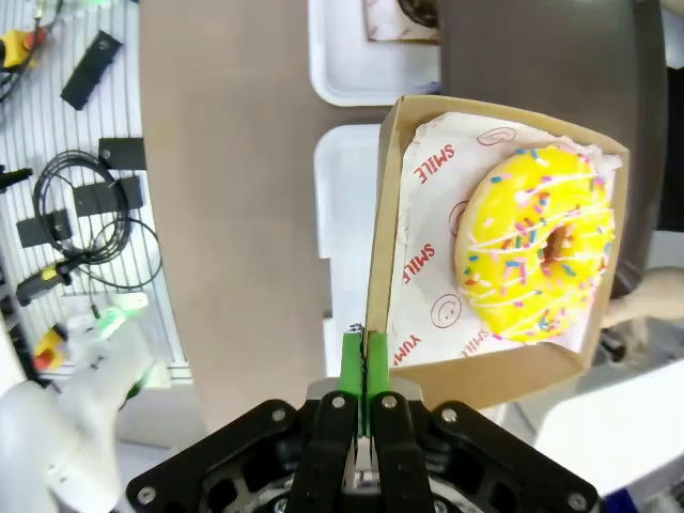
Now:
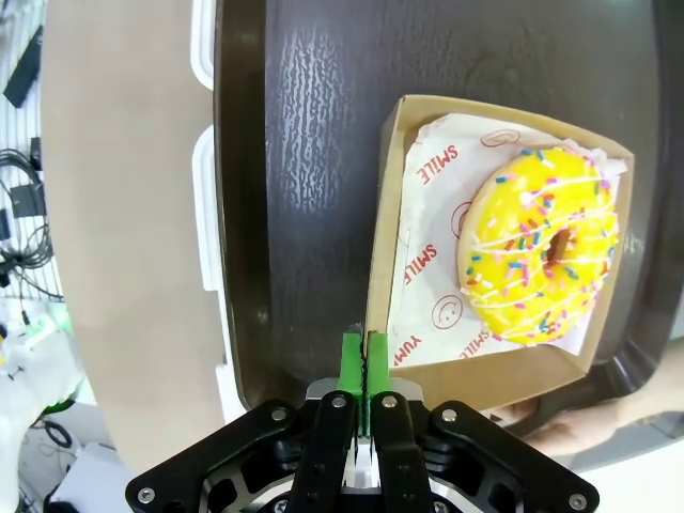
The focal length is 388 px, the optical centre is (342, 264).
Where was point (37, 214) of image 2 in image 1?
[104, 211]
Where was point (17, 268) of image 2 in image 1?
[81, 266]
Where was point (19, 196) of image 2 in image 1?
[82, 196]
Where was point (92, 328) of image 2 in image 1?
[196, 305]
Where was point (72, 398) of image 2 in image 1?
[138, 385]
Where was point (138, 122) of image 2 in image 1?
[251, 124]
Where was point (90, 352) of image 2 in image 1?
[191, 328]
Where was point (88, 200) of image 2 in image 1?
[199, 191]
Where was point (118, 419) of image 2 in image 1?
[212, 388]
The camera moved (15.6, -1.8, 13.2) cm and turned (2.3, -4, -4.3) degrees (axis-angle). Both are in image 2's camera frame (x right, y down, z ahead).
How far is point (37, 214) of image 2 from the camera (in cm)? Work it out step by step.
Same point in image 1: (104, 211)
Lens distortion: too large to triangulate
Depth ≈ 53.6 cm
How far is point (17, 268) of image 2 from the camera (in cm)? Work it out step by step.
Same point in image 1: (81, 266)
Lens distortion: too large to triangulate
Depth ≈ 57.8 cm
